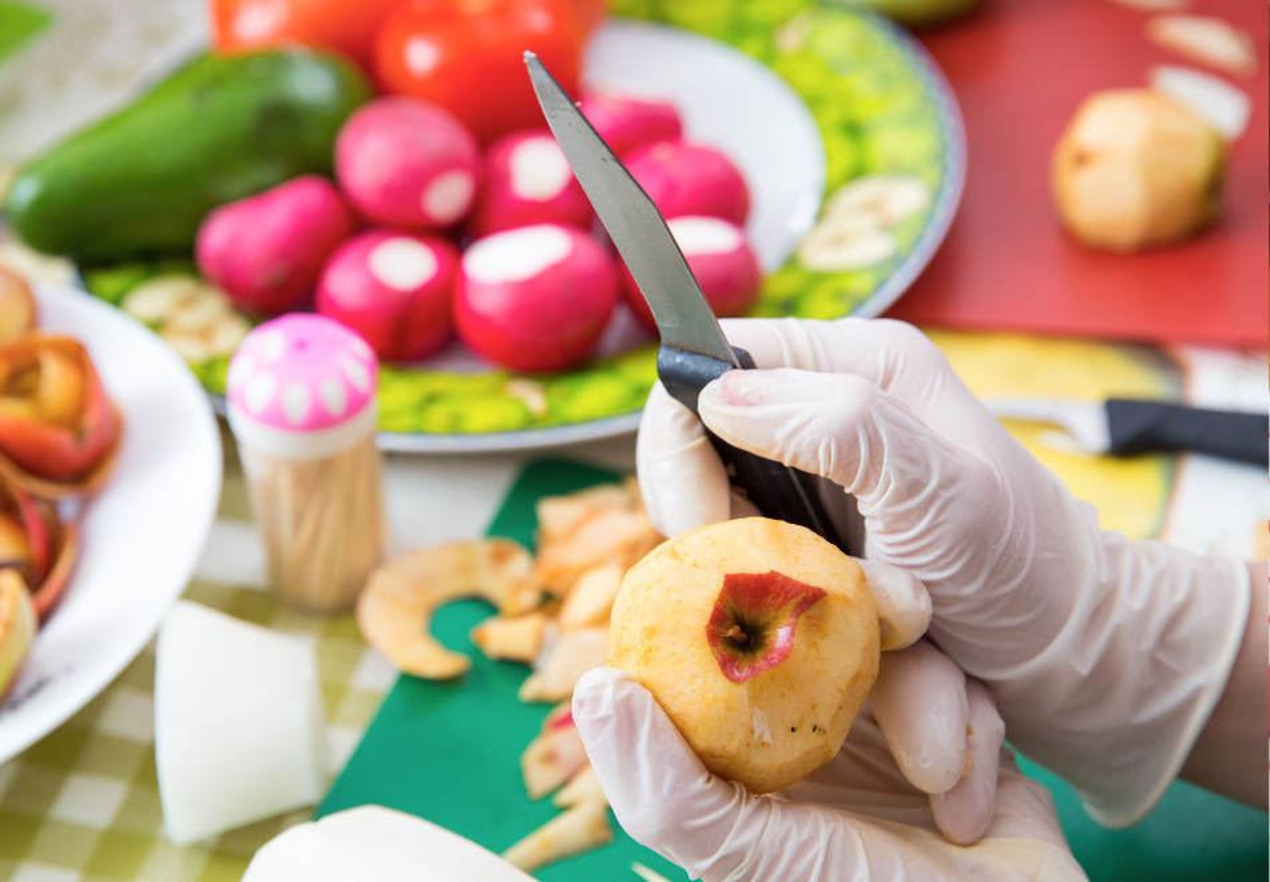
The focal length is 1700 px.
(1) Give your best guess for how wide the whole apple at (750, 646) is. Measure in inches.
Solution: Approximately 2.5 in.
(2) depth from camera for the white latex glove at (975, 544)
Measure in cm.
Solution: Somewhere near 45.3 cm.
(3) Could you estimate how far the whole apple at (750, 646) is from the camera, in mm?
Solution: The whole apple at (750, 646) sits about 405 mm away.
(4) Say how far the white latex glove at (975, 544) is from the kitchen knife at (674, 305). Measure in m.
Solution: ~0.103 m
